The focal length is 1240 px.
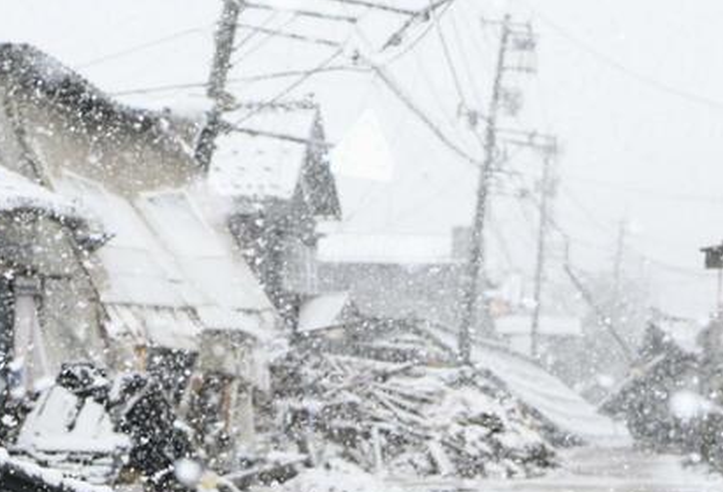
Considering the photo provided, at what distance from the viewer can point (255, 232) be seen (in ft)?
117

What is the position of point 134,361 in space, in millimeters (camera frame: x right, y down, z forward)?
(-3793, 1927, 20634)

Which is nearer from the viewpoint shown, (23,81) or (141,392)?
(141,392)

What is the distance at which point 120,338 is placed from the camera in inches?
809

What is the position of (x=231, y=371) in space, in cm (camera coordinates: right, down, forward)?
(-245, 237, 2324)

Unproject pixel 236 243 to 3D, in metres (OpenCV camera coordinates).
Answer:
(-3.08, -0.06, 30.57)

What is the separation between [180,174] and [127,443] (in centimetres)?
1320

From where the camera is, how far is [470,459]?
107 ft

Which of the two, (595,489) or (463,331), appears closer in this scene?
(595,489)

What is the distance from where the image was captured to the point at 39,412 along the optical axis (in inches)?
643

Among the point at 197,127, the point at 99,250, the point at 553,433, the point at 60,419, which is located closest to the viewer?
the point at 60,419

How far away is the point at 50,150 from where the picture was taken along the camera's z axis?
2240cm

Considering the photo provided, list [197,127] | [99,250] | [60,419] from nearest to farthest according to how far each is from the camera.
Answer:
[60,419]
[99,250]
[197,127]

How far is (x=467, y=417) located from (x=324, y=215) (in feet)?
31.9

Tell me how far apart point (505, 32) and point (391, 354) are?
15367 millimetres

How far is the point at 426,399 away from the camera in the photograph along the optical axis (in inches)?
1374

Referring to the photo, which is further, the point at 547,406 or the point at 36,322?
the point at 547,406

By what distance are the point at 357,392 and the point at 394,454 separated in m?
2.33

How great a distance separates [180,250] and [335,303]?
13.5 meters

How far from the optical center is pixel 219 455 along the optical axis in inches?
870

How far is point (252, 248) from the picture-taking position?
35.7 meters

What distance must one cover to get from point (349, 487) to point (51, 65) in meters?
9.78

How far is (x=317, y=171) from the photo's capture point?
127 ft
